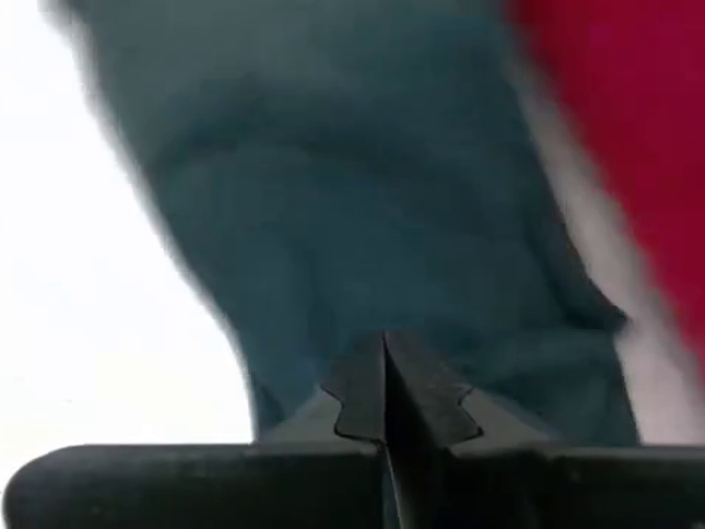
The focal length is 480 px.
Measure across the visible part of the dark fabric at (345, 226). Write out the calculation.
Physical size: about 20.9 cm
Edges: (203, 285), (531, 149)
Size in the image = sqrt((531 - 203)^2 + (285 - 149)^2) = 355 px
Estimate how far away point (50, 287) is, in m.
0.275
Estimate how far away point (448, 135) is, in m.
0.266
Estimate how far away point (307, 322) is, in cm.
26.4
